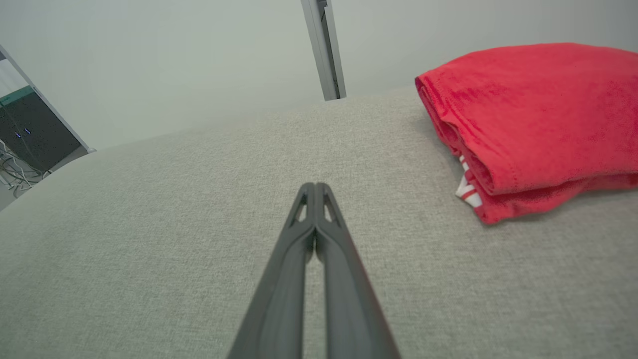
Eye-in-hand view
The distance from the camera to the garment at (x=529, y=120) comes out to 16.3 centimetres.
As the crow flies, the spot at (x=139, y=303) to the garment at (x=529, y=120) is 31.0 centimetres.
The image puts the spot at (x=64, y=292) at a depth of 20.0 centimetres.
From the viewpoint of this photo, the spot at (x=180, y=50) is 66.1 centimetres away.
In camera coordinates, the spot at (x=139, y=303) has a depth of 17.8 centimetres.
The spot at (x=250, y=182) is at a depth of 25.5 centimetres.
